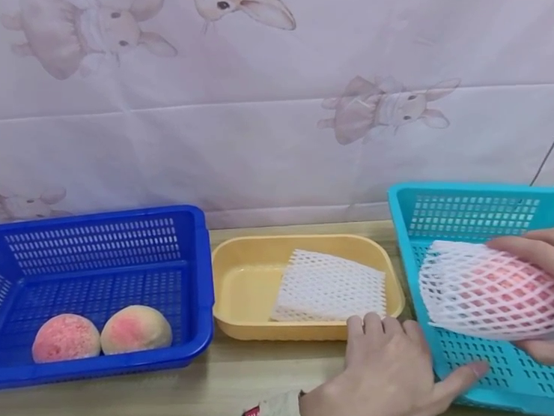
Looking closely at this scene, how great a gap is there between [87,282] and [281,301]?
12.21 inches

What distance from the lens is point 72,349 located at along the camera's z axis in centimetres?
36.8

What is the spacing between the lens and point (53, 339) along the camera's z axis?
0.365 m

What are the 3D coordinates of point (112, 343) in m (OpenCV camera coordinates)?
(-0.182, 0.166, 0.371)

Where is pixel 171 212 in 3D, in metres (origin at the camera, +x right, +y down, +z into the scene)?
(-0.159, 0.007, 0.526)

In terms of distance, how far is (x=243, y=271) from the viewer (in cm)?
51.3

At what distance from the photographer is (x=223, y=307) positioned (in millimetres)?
483

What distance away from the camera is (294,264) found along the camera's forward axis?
1.601 feet

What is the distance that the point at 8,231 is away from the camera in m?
0.496

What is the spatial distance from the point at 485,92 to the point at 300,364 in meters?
0.484

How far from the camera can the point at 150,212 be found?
52.3cm

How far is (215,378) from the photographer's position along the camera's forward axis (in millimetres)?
407

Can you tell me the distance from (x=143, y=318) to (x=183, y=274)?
0.154 m

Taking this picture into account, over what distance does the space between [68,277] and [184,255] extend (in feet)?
0.622

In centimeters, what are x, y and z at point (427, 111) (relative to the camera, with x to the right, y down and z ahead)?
(21.6, -15.4, 56.7)

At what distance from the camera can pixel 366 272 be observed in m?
0.482

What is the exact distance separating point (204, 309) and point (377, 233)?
1.250 feet

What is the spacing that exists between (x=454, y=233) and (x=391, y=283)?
0.204 meters
